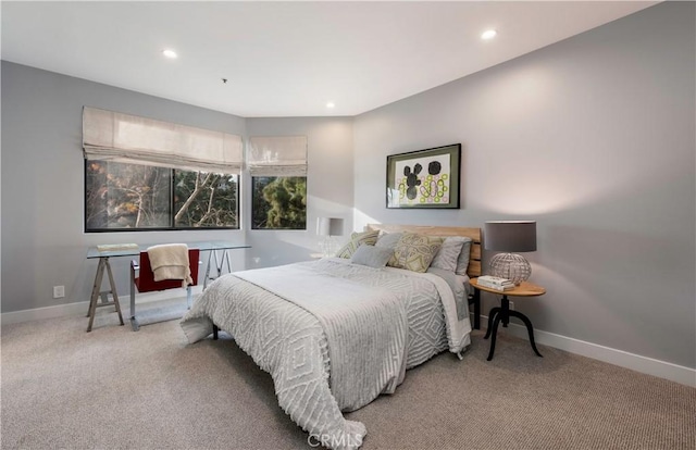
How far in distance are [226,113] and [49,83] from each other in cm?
190

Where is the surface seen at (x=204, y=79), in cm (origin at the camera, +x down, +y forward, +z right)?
(-165, 340, -163)

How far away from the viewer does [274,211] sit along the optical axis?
4.82 m

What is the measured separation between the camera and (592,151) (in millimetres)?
2461

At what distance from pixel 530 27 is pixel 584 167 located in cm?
123

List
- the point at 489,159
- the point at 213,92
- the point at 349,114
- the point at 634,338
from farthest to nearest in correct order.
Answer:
the point at 349,114, the point at 213,92, the point at 489,159, the point at 634,338

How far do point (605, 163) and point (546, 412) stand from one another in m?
1.94

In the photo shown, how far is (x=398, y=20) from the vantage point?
2324 millimetres

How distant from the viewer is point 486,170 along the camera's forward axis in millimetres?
3139

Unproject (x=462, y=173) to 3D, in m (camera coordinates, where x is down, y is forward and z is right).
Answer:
(-0.58, 3.34, 1.28)

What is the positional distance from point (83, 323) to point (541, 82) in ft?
16.8

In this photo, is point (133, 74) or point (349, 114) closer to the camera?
point (133, 74)

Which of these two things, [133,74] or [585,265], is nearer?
[585,265]

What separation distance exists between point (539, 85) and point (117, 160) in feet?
15.5

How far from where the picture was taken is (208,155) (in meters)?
4.33

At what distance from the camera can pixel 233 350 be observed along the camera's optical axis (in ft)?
8.31

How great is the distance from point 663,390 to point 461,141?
2591 millimetres

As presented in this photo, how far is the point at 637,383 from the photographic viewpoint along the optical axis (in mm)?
2096

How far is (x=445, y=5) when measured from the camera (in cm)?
217

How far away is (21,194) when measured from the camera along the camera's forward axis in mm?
3113

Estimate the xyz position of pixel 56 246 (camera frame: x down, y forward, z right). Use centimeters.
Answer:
(23, 331, -323)

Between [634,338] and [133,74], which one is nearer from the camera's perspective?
[634,338]

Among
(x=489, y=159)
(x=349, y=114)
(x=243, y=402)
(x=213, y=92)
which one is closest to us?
(x=243, y=402)
